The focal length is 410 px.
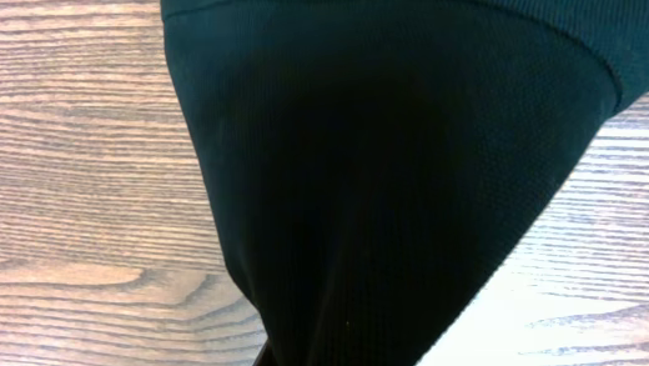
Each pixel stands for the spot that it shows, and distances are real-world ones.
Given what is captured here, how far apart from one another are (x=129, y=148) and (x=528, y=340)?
0.228 m

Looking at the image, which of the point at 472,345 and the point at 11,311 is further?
the point at 11,311

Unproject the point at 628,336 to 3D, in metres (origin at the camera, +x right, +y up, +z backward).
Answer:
(0.147, -0.074, -0.195)

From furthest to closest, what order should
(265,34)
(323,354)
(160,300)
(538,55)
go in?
(160,300) > (265,34) > (538,55) > (323,354)

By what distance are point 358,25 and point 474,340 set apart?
0.164m

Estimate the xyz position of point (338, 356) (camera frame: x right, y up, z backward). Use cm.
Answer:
(0.3, -3.1, -7.2)

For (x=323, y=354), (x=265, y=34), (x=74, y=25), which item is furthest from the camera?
(x=74, y=25)

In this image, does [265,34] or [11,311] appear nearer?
[265,34]

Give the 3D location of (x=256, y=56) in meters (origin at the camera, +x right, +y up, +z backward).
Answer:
(-0.030, 0.055, -0.178)

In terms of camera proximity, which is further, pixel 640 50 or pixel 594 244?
pixel 594 244

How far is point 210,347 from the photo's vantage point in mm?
234

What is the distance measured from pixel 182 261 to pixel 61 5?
0.143 meters

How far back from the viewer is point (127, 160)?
0.697 ft

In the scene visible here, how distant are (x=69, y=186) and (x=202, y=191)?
0.260ft

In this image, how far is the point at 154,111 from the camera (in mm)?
204

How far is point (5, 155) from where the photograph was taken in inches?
8.76

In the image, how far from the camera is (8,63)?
209 mm

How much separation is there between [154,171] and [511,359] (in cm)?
21.0

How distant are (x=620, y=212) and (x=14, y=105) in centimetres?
30.7

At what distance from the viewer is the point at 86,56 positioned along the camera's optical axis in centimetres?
20.2

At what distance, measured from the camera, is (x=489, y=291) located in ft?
0.657

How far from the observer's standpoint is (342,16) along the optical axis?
172 mm

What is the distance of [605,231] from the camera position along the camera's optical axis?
185mm
